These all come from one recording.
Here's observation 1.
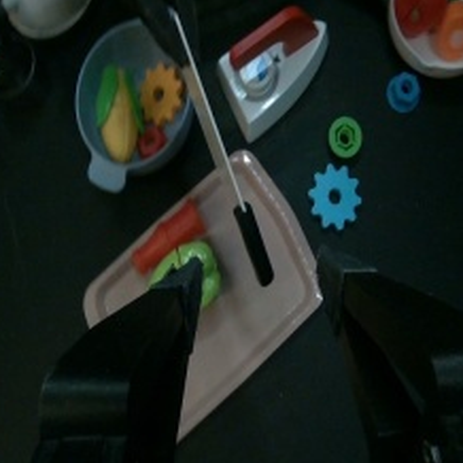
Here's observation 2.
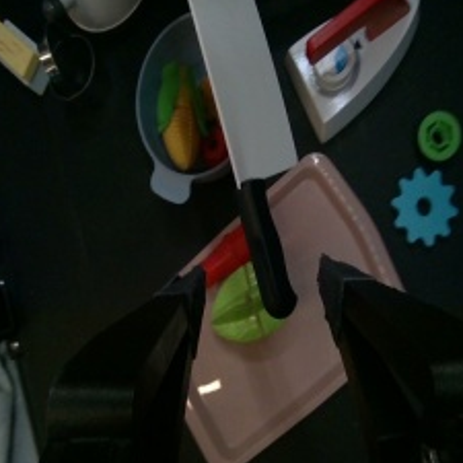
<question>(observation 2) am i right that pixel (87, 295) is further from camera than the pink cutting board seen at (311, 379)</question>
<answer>Yes.</answer>
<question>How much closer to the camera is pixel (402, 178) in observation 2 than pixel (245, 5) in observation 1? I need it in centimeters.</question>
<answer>9.7 cm.</answer>
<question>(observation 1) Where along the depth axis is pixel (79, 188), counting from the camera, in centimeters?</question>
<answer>36.7 cm.</answer>
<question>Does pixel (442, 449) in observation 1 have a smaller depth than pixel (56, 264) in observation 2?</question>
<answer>Yes.</answer>
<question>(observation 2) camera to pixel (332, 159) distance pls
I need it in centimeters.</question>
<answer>30.7 cm.</answer>
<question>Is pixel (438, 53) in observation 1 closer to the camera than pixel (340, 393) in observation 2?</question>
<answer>No.</answer>
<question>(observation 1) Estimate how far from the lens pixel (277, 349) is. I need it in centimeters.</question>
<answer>33.2 cm.</answer>
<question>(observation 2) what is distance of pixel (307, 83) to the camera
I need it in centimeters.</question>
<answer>29.4 cm.</answer>
